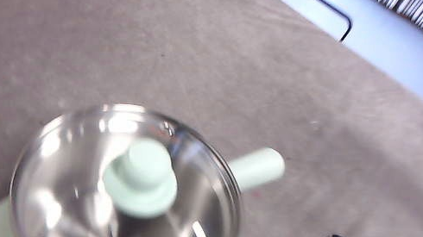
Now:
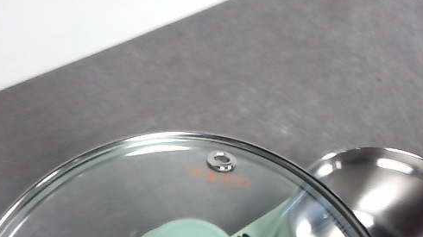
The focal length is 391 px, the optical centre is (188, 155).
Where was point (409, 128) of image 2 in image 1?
[186, 101]
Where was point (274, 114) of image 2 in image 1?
[52, 85]
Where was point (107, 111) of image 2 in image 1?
out of view
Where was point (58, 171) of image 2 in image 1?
moved
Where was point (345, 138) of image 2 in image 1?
hidden
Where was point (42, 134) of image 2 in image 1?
out of view
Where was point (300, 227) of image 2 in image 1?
moved
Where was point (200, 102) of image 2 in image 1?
out of view
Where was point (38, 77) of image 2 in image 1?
out of view
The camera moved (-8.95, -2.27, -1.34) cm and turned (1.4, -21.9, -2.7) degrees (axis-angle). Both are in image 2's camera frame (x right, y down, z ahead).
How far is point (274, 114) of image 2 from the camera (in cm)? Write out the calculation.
Match in image 1: (52, 85)
Lens distortion: small
With the camera's turn undone = (52, 85) rotated by (-1.4, 21.9, 2.7) degrees = (210, 96)
Disparity in x = 210 - 274 = -64 px
Pixels from centre = 210 - 188 = 22 px
Depth = (focal length · move right - pixels from centre · move ahead) / disparity = (391 · (-8.95) - 22 · (-1.34)) / (-64) = (-3499.45 - (-29.48)) / (-64) = -3469.97 / (-64) = 54.2 cm
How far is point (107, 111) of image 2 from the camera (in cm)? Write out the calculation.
Match in image 1: out of view, so can't triangulate
Depth by eye ≈ 54.0 cm
